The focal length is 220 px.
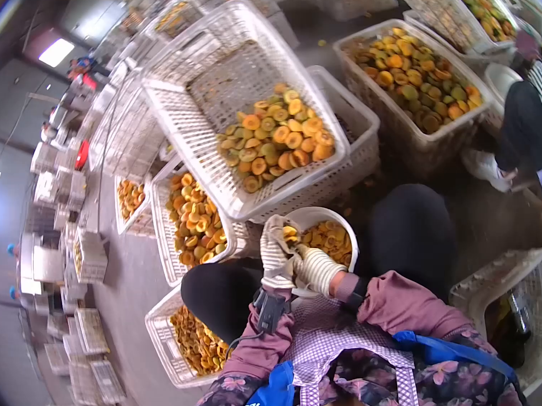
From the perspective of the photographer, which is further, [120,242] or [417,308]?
[120,242]

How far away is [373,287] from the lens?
1.018 feet

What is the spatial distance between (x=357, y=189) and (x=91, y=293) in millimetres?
3089

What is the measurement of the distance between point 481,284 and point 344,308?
1.577 ft

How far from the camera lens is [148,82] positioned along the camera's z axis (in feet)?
1.561

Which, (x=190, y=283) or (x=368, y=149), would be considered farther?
(x=368, y=149)

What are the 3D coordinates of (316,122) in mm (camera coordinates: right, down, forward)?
(118, -214, 549)

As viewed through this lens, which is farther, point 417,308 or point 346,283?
point 346,283

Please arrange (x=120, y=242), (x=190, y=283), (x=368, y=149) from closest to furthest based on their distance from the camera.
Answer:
(x=190, y=283), (x=368, y=149), (x=120, y=242)

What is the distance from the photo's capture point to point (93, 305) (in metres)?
1.790

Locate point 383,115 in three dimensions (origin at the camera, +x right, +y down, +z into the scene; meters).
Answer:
(0.386, -0.307, 0.649)

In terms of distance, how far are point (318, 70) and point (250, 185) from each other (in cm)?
45.7

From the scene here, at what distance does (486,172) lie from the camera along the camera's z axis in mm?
492

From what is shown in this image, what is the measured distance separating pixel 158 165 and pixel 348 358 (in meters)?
1.225

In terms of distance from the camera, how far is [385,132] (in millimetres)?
721

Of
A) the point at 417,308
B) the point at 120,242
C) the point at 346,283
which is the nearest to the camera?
the point at 417,308

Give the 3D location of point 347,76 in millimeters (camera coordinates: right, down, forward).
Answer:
(293, -501, 721)

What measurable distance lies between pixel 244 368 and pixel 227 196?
1.475 ft

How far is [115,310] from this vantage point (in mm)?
1446

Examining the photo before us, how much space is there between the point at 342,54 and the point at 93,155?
1241mm

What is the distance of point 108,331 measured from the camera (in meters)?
1.471

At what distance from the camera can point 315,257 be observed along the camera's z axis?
1.273 feet

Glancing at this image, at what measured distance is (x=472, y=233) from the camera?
53.8cm
